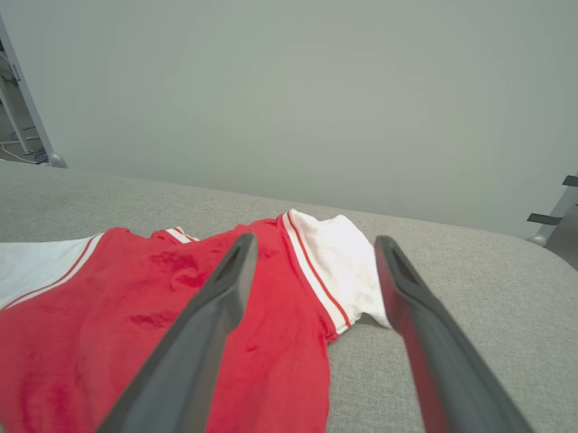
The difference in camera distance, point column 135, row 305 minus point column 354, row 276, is -6cm.
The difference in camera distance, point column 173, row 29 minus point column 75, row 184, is 10cm.
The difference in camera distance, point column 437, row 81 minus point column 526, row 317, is 20cm.
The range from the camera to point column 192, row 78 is 58cm.
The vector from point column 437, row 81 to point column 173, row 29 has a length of 47cm.
